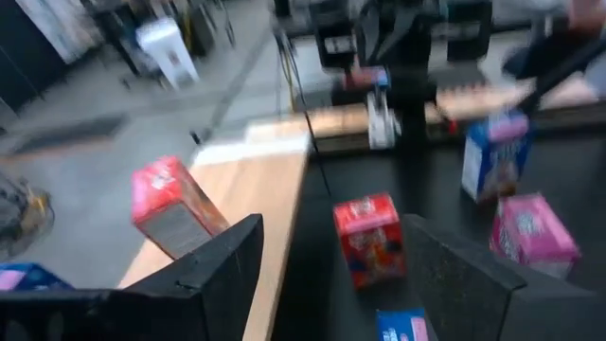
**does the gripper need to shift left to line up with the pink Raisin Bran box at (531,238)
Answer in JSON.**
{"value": false}

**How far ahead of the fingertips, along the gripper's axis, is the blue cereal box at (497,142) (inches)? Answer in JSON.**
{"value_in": 11.9}

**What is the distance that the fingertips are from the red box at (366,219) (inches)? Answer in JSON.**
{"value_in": 10.1}

